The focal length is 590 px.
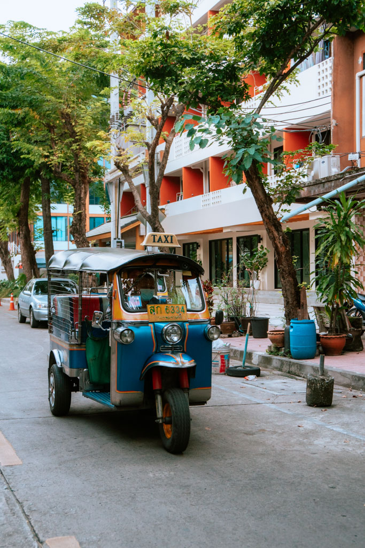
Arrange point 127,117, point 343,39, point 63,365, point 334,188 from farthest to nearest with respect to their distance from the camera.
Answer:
point 127,117 → point 343,39 → point 334,188 → point 63,365

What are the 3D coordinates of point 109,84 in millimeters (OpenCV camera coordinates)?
(-3439, -8963, 27719)

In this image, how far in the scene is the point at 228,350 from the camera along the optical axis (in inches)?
424

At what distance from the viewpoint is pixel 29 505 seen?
438 centimetres

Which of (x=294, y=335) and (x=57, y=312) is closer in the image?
(x=57, y=312)

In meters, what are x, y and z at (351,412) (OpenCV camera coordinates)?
(2.19, 1.79, 7.61)

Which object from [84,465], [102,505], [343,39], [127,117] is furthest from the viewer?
[127,117]

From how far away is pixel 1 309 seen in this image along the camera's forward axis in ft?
96.0

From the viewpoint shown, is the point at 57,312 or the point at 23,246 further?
the point at 23,246

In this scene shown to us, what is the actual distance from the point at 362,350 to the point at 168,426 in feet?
23.5

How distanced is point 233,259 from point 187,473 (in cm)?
2523

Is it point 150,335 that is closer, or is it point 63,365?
point 150,335

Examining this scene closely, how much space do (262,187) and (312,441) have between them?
6.71 metres

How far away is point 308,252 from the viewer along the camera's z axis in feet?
79.0

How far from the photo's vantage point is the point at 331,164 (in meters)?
15.9

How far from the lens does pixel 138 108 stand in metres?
20.1

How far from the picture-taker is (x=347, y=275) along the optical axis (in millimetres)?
11156

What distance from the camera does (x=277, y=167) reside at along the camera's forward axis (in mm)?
12906

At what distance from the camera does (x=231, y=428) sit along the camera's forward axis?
6730mm

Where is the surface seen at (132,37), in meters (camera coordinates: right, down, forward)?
(-2.03, -9.53, 23.67)

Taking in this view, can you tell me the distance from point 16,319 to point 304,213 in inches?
461

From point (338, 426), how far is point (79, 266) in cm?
361

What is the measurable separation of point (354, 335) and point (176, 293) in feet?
21.0
